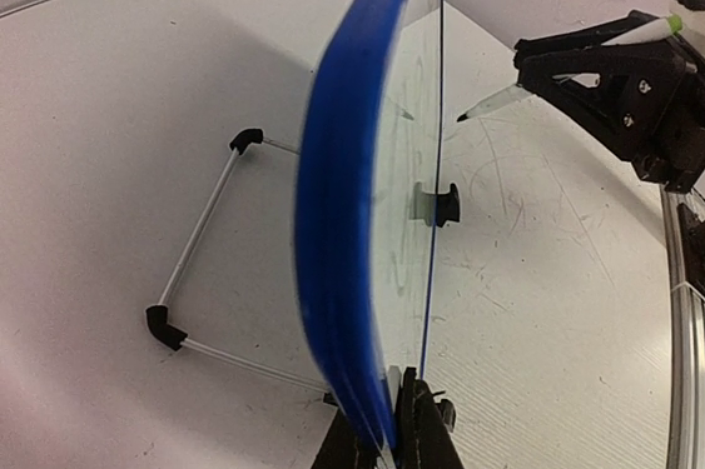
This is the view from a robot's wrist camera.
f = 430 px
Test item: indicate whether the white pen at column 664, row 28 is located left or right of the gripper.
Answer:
right
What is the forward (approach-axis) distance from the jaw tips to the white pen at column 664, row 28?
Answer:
5.2 in
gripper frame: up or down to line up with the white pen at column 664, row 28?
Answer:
up
